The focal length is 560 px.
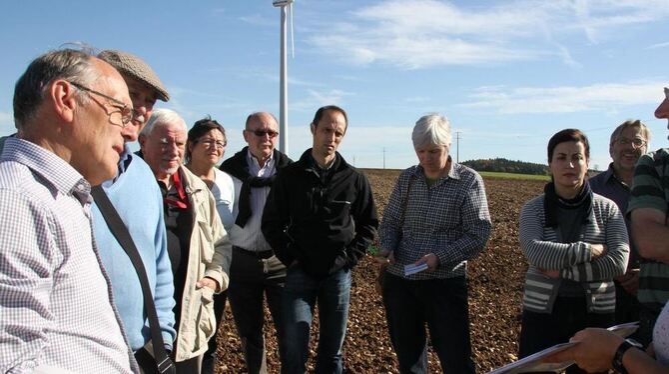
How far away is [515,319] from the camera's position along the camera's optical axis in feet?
23.0

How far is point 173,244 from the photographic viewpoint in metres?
3.28

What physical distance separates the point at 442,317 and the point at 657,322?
1.94m

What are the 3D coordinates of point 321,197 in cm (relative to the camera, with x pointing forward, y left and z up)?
(422, 10, -8)

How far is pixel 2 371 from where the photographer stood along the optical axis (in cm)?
140

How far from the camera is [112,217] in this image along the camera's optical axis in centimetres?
232

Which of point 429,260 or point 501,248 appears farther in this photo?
point 501,248

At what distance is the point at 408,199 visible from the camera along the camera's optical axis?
4285 mm

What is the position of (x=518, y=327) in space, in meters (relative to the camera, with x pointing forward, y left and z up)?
(6.73, -2.20, -1.67)

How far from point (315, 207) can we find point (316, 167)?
0.32 metres

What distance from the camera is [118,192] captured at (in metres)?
2.49

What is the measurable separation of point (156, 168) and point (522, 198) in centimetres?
2371

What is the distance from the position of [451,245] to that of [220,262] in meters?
1.61

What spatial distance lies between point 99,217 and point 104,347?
754 millimetres

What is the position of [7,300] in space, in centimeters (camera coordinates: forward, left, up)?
(140, 81, -28)

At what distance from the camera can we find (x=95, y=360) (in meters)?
1.65

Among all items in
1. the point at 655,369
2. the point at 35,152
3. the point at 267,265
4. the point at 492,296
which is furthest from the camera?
the point at 492,296

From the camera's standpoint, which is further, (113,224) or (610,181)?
(610,181)

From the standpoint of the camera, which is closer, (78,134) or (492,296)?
(78,134)

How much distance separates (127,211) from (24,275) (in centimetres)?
108

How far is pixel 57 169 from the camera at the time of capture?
5.28 ft

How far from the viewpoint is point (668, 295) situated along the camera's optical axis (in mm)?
2809

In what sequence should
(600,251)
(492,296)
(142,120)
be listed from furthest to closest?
(492,296)
(600,251)
(142,120)
